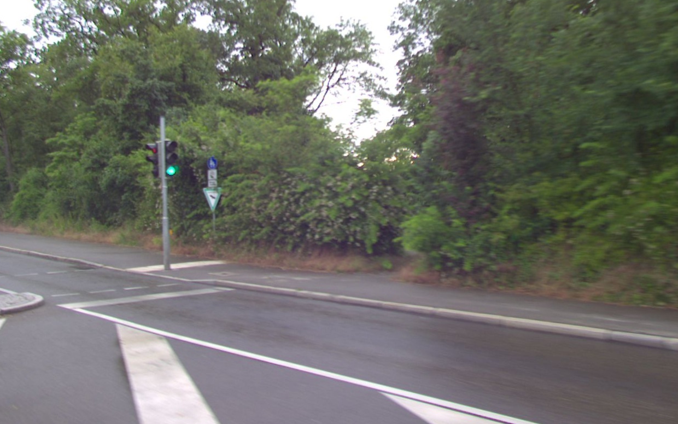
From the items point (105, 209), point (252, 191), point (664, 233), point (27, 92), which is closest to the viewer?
point (664, 233)

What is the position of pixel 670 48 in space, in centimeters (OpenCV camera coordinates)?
(444, -214, 766)

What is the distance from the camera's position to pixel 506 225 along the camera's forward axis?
10426 millimetres

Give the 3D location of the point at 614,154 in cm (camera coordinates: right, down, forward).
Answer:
(570, -118, 1178)

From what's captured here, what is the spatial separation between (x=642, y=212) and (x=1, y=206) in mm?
52754

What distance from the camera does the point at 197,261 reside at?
1561 centimetres

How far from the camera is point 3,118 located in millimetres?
50242

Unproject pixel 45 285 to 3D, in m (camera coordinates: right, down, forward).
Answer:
(-6.11, 1.49, 10.98)

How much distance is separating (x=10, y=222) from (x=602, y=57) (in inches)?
1663

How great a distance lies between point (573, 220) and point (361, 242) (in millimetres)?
4975

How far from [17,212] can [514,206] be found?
39971mm

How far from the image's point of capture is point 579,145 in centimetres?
1016

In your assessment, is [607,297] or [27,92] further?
[27,92]

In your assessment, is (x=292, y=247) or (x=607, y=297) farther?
(x=292, y=247)

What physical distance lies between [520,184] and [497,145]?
1.01 m

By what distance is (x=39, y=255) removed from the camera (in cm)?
1792

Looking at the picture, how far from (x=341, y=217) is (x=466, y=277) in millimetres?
3677

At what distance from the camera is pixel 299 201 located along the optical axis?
14620mm

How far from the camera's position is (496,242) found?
1080 cm

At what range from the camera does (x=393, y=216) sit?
46.5 feet

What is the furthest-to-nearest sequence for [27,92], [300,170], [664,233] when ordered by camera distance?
[27,92] → [300,170] → [664,233]

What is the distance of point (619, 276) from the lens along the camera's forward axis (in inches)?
368

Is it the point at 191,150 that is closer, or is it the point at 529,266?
the point at 529,266
